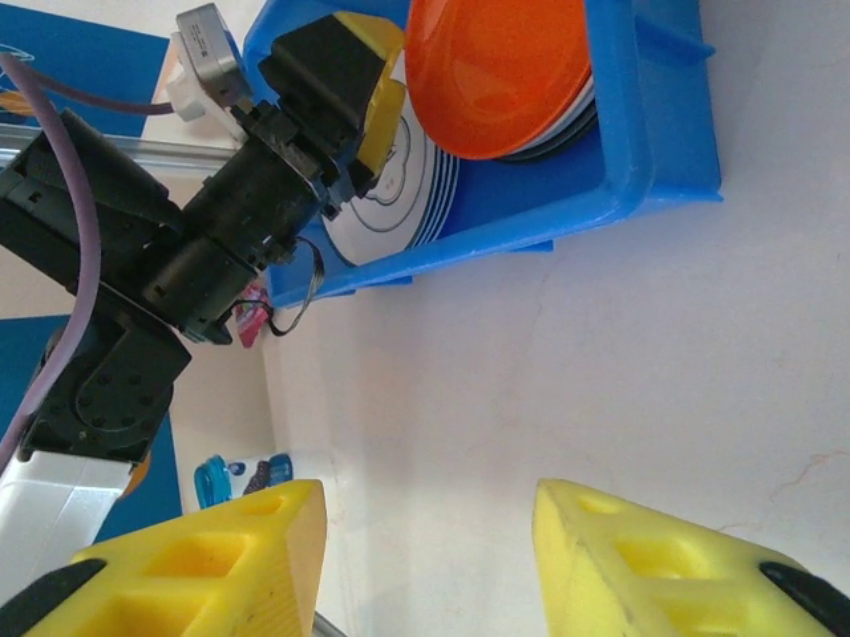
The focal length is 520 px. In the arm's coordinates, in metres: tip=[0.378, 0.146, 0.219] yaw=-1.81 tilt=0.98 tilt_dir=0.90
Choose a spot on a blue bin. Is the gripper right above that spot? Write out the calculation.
Blue bin: at (647, 159)
Where the gripper would land: (827, 368)
Offset right in the picture ≈ -0.031 m
Offset up in the picture ≈ 0.078 m
Picture right, in the arm's axes = (cos(yaw), sin(yaw)) = (cos(-1.81), sin(-1.81)) = (-0.237, -0.972)
Picture up, in the arm's axes = (-sin(yaw), cos(yaw)) = (0.972, -0.237)
Move = offset right · picture right + offset up · picture up = -0.031 · (-0.237, -0.972) + 0.078 · (0.972, -0.237) = (0.083, 0.012) m
New position = tip + move = (0.378, 0.146) + (0.083, 0.012) = (0.461, 0.158) m
Length of the move = √(0.083² + 0.012²) = 0.084 m
Lined up (within 0.02 m)? 0.084 ≥ 0.02, so no
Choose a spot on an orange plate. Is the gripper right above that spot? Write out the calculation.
Orange plate: at (497, 67)
Where the gripper would land: (827, 368)
Offset right in the picture ≈ -0.163 m
Offset up in the picture ≈ 0.156 m
Picture right, in the arm's axes = (cos(yaw), sin(yaw)) = (cos(-1.81), sin(-1.81)) = (-0.237, -0.972)
Picture up, in the arm's axes = (-sin(yaw), cos(yaw)) = (0.972, -0.237)
Move = offset right · picture right + offset up · picture up = -0.163 · (-0.237, -0.972) + 0.156 · (0.972, -0.237) = (0.190, 0.121) m
New position = tip + move = (0.378, 0.146) + (0.190, 0.121) = (0.568, 0.267) m
Length of the move = √(0.190² + 0.121²) = 0.225 m
Lined up (within 0.02 m)? 0.225 ≥ 0.02, so no
